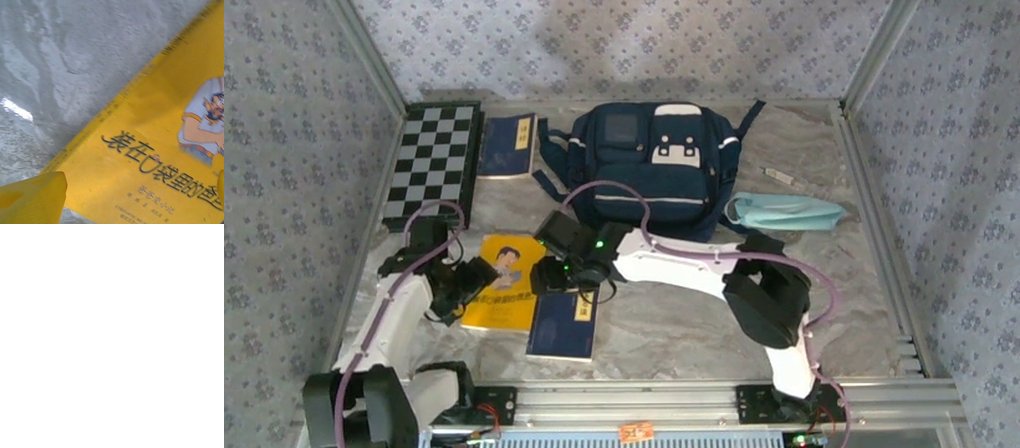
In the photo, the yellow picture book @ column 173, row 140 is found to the right of the gripper.
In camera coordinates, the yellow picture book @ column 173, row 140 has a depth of 4.9 in.
